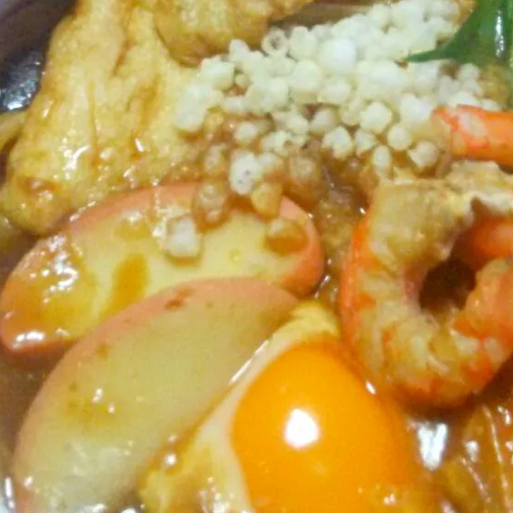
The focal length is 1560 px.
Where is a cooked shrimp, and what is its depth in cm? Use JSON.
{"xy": [403, 272], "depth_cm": 29.7}
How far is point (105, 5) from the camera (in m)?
0.33
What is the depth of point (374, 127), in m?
0.33
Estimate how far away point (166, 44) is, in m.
0.34
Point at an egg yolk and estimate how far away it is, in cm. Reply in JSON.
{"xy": [321, 449], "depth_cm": 28.7}
